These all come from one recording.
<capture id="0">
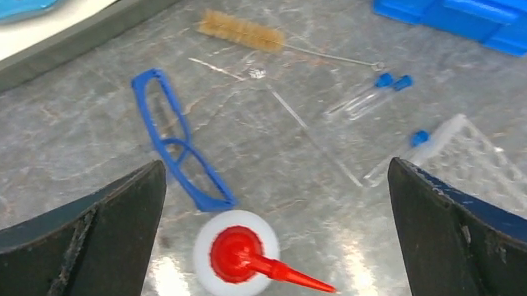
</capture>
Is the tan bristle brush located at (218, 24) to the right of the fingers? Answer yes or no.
No
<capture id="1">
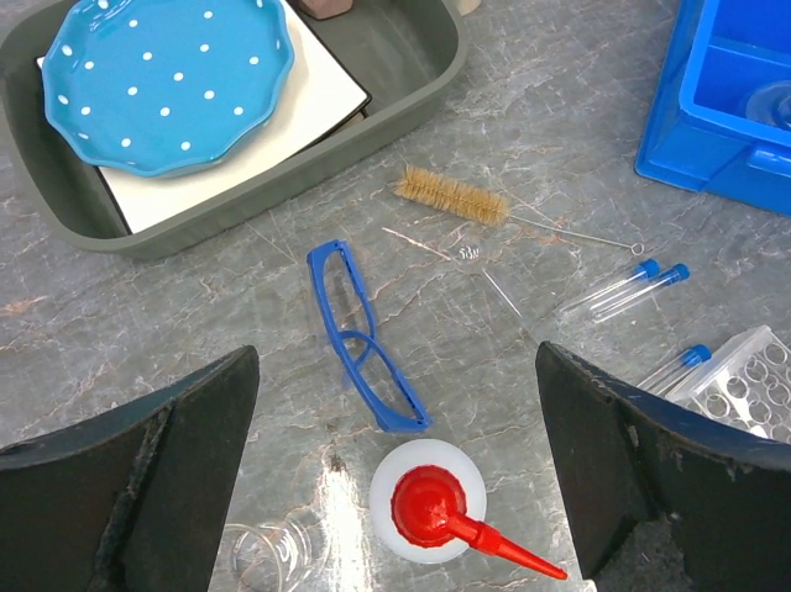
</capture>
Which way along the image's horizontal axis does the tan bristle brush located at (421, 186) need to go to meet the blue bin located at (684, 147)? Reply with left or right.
Right
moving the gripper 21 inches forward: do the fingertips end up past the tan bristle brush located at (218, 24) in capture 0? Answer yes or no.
Yes
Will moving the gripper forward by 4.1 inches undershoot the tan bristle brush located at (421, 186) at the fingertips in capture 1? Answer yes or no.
Yes
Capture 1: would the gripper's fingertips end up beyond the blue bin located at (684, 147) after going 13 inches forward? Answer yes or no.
Yes
